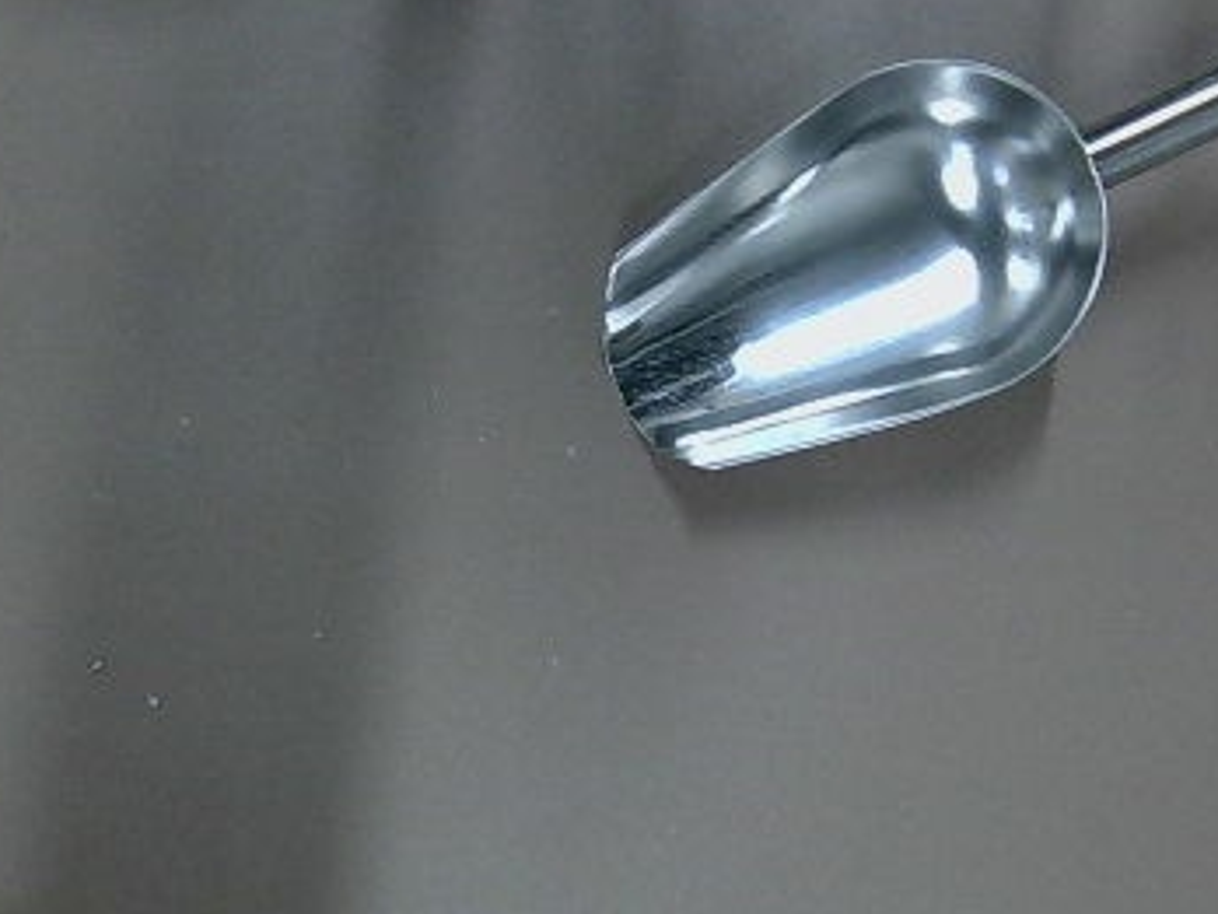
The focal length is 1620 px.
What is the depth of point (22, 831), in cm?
47.5
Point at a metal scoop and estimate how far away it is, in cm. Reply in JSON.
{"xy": [866, 264], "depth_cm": 47.6}
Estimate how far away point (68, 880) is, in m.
0.475
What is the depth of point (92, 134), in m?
0.488
